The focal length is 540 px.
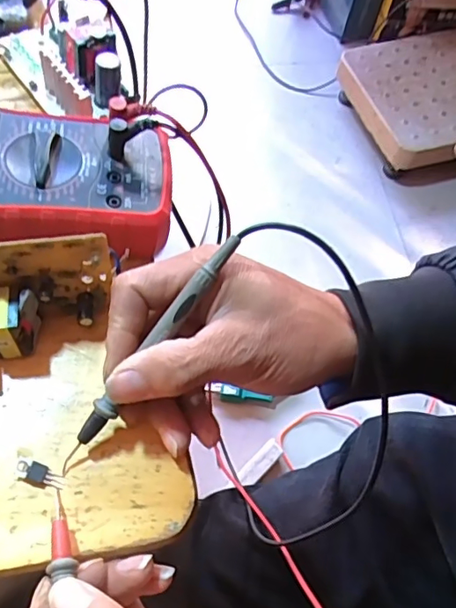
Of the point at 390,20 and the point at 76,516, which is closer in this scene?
the point at 76,516

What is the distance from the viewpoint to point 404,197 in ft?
3.797

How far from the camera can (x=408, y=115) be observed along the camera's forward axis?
3.691 feet

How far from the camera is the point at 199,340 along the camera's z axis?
25.1cm

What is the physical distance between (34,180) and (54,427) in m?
0.141

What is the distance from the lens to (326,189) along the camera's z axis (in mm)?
1143

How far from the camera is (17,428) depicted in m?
0.274

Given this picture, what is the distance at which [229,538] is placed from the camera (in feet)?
1.413

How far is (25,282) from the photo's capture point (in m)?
0.282

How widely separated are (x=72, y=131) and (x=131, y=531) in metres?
0.238

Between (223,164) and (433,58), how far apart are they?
0.483 meters

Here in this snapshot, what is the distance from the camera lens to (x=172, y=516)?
26.0 cm

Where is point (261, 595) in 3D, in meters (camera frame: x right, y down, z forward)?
(0.026, 0.228, 0.406)

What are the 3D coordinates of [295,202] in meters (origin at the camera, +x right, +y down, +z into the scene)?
(0.135, -0.206, 1.146)

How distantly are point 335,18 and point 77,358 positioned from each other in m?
1.386

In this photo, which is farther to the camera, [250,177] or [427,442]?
[250,177]

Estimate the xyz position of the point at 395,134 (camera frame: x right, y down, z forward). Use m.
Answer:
(0.319, -0.325, 1.106)

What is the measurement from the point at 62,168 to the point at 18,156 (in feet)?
0.087

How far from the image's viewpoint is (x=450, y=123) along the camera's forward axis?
1.117 m

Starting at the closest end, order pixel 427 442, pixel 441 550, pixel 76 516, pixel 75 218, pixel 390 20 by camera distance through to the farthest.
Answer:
pixel 76 516 < pixel 75 218 < pixel 441 550 < pixel 427 442 < pixel 390 20

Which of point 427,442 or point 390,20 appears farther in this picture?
point 390,20

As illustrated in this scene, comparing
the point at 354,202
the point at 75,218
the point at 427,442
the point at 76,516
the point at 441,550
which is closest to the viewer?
the point at 76,516

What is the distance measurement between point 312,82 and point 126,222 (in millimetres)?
1138
